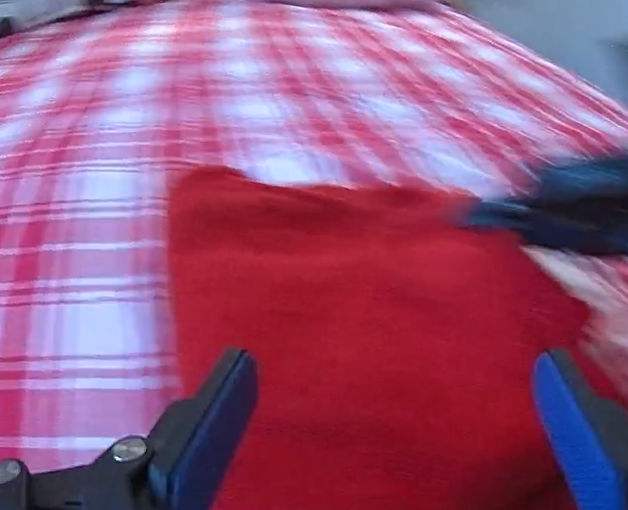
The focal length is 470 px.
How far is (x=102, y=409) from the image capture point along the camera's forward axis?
0.233 m

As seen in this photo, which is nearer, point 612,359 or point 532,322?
point 532,322

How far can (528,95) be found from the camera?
26.28 inches

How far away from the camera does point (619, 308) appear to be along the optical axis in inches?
11.50

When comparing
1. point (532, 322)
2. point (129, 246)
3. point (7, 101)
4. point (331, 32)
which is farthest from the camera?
point (331, 32)

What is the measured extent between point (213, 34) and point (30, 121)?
0.441 metres

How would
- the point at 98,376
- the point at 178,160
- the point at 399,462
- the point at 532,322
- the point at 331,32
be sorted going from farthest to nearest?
the point at 331,32 > the point at 178,160 > the point at 98,376 > the point at 532,322 > the point at 399,462

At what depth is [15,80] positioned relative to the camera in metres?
0.662

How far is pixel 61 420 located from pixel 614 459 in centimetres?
25.8

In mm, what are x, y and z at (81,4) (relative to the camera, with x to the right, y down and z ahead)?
(-654, -646, 1011)

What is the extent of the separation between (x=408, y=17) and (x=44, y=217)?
1.056 metres

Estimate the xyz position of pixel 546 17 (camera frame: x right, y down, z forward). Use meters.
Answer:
(1.009, -1.073, 1.710)

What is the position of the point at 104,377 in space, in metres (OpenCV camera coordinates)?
(-0.125, 0.071, 0.249)

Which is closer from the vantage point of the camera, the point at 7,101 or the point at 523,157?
the point at 523,157

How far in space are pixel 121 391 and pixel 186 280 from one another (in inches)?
3.00

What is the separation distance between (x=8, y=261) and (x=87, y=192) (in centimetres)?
10.1

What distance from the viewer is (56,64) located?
0.714 m

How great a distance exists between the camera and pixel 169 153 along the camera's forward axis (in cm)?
44.8

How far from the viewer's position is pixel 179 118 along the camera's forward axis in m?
0.518

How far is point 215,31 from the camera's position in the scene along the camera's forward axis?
2.810 ft

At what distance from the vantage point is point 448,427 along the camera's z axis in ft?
0.569

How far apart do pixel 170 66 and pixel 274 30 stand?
0.284 m
